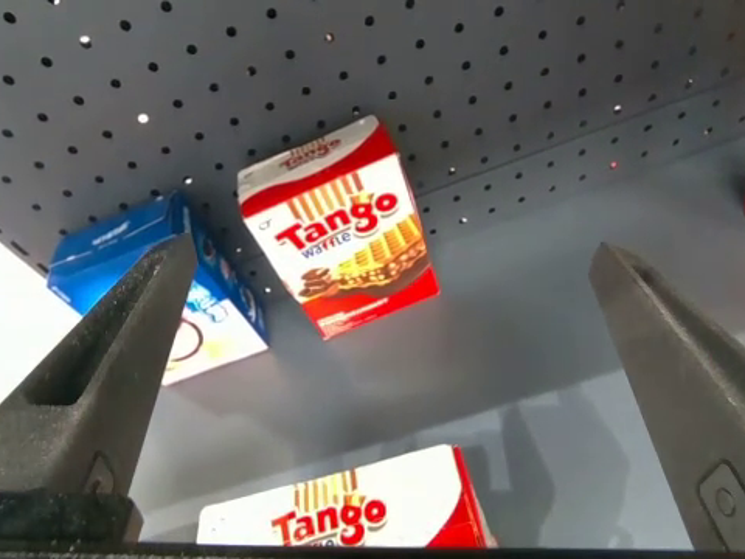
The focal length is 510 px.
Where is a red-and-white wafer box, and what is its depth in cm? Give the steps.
Position in the image: (326, 201)
Endpoints: (268, 259), (414, 200)
Size in pixels = √((414 − 268)² + (259 − 200)²) = 157 px
Physical size ≈ 10.4 cm
Depth = focal length × physical size ÷ size in pixels = 510 × 10.4 ÷ 157 = 33.8 cm
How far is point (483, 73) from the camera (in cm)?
33.6
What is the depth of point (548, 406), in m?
0.315
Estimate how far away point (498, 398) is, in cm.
32.9
